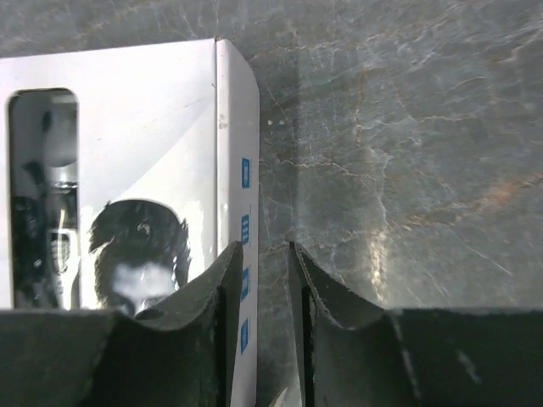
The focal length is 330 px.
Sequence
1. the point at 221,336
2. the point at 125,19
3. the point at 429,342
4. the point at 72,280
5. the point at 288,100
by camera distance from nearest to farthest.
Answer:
the point at 429,342
the point at 221,336
the point at 72,280
the point at 288,100
the point at 125,19

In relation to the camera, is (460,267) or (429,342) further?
(460,267)

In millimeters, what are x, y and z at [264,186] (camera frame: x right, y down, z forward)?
(-4, -11, 207)

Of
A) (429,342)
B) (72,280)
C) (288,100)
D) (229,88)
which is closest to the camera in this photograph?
(429,342)

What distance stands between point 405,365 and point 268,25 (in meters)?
0.211

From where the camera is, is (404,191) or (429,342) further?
(404,191)

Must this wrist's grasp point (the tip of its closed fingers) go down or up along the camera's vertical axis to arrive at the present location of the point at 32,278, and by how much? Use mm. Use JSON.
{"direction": "down", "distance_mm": 19}

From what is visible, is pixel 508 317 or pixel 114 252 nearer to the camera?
pixel 508 317

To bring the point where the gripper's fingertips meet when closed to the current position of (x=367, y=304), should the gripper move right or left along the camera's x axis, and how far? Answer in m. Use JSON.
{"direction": "right", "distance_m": 0.026}

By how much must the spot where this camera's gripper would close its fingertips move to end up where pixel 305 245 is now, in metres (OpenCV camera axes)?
(0.024, 0.004, 0.055)

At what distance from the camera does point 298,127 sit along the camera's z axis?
0.660ft

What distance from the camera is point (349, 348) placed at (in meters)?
0.046

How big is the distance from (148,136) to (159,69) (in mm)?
31

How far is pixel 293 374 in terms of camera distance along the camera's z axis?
20.9 cm

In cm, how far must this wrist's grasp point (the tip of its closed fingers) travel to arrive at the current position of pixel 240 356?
6.6

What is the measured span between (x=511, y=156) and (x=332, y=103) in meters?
0.101

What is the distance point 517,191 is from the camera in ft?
0.582

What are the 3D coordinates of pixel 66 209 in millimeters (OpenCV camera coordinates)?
(-104, 3, 169)

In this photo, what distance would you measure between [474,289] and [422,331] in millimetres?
185

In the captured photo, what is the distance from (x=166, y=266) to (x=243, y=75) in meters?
0.104

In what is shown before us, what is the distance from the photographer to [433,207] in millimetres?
187

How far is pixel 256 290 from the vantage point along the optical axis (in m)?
0.208

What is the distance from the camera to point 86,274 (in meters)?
0.168

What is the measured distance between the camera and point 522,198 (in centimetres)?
17.7

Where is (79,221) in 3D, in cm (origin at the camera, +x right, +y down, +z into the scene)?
(-9.7, 0.9, 16.7)

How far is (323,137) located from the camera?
19.8 centimetres

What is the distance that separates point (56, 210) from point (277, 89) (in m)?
0.140
